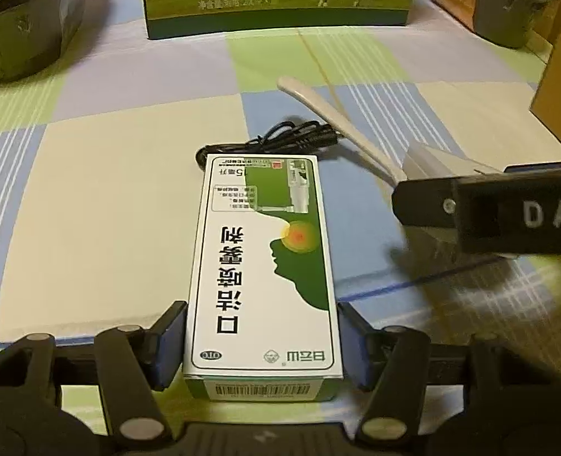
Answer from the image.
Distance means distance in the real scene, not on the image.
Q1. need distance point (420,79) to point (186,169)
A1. Around 21.7 centimeters, point to point.

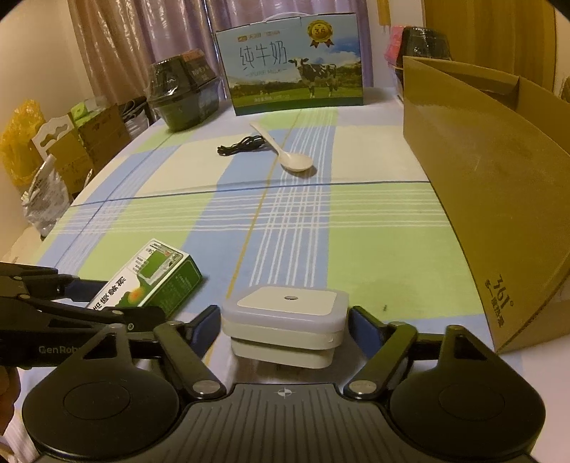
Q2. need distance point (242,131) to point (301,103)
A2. Around 14.3 centimeters, point to point.

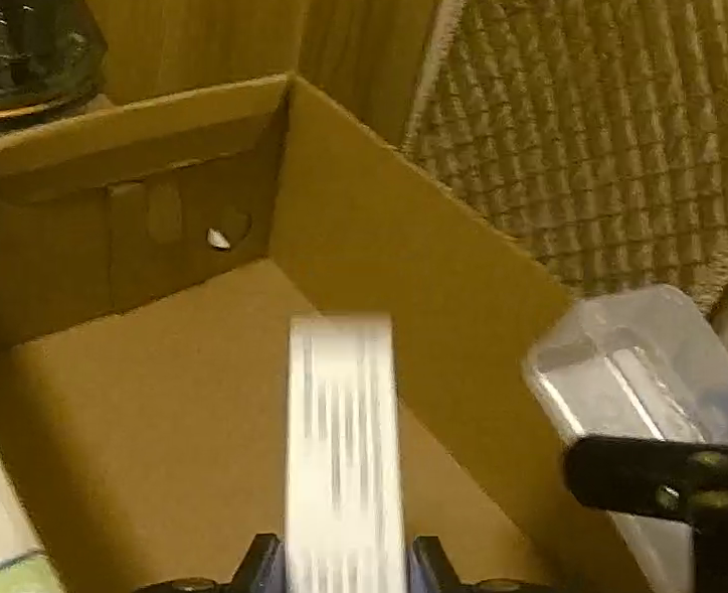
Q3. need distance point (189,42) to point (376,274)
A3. Around 45.1 centimeters, point to point.

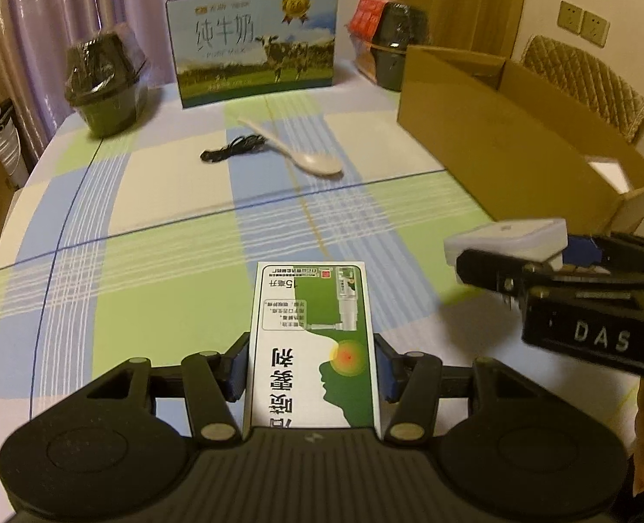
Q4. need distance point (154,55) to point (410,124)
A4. Around 125.4 centimeters, point to point.

